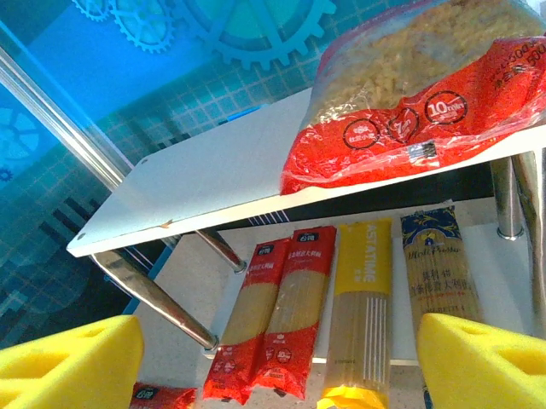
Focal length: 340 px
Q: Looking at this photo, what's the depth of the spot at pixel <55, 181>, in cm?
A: approximately 80.5 centimeters
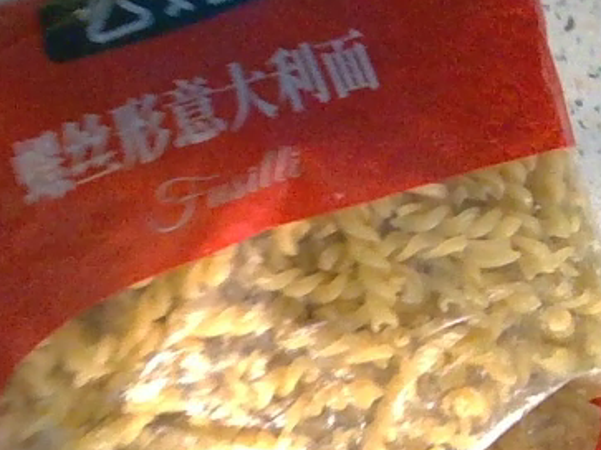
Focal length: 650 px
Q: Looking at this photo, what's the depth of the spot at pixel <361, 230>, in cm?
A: approximately 13.3 centimeters
